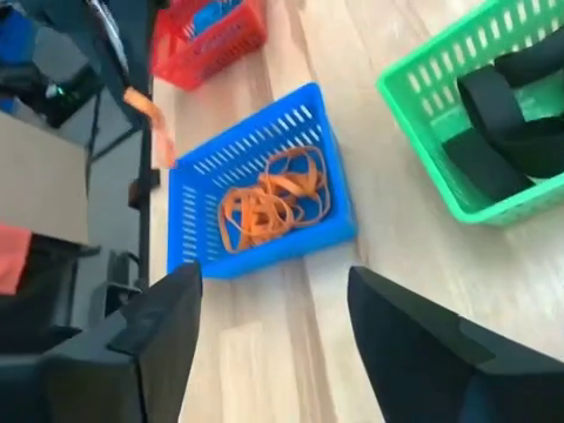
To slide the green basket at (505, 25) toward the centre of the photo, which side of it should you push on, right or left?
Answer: right
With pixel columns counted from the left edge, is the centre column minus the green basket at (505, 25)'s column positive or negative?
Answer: negative
